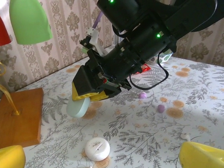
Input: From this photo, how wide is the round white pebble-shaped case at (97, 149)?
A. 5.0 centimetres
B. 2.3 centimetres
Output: A.
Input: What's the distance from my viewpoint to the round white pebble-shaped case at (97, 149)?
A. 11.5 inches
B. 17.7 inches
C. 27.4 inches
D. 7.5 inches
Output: A.
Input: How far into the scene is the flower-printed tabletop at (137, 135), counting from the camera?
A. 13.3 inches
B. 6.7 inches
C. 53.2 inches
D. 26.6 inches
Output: A.
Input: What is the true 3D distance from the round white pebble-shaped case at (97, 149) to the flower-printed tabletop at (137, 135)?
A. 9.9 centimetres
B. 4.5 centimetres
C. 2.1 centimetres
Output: A.
